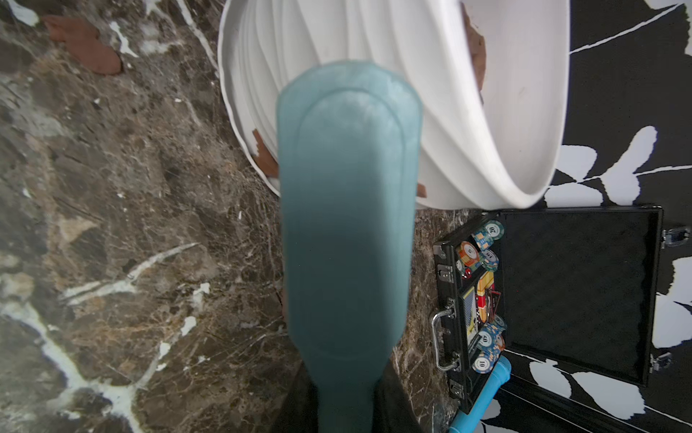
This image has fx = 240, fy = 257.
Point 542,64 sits 20.0 cm from the camera.
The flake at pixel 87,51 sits 14.1 cm from the camera.
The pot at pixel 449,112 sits 8.9 cm from the camera.
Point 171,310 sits 17.1 cm from the camera.
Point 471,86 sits 8.1 cm from the camera.
